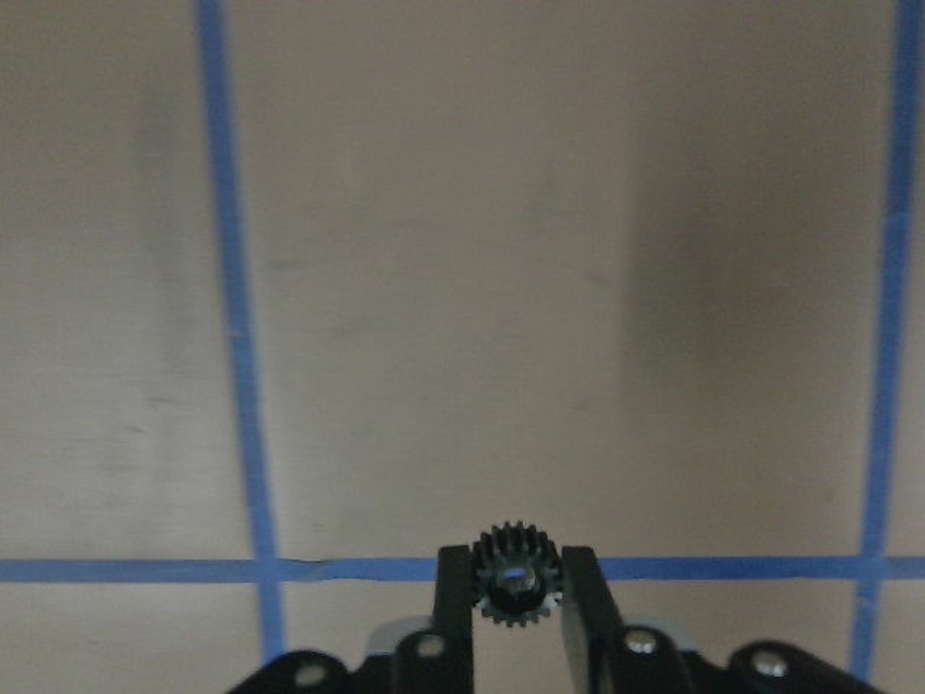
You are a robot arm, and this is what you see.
I'm curious how wide the small dark toothed metal gear is.
Answer: roughly 0.020 metres
